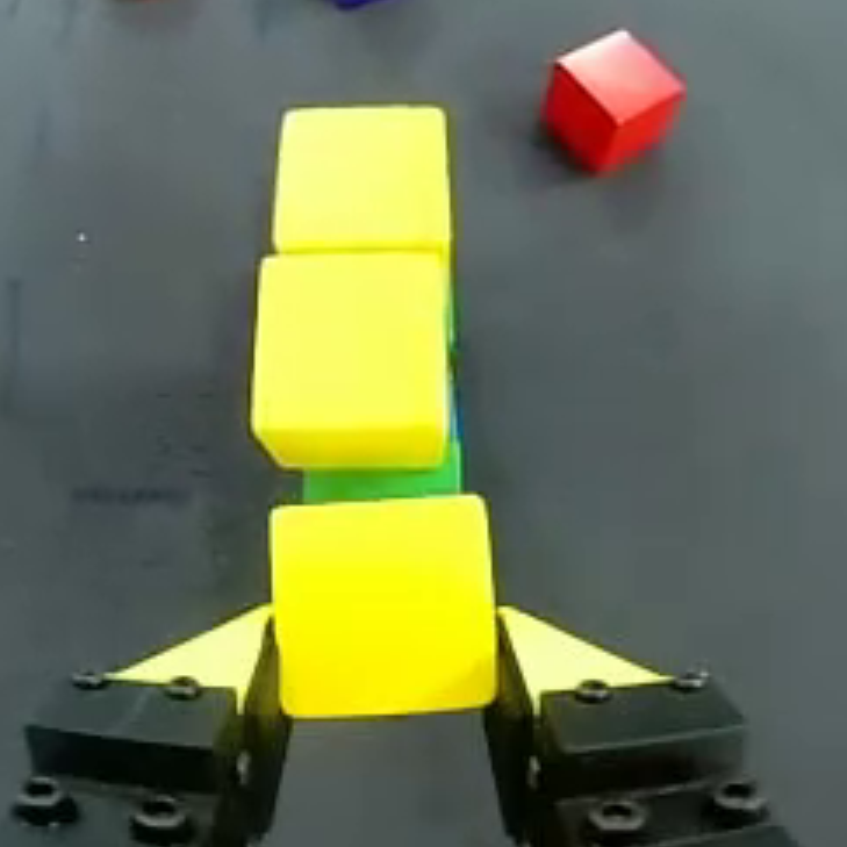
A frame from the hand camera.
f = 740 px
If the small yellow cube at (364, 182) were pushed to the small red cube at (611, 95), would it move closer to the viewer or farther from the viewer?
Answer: farther
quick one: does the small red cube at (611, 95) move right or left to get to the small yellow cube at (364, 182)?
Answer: left
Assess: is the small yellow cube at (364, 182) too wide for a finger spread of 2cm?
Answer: yes
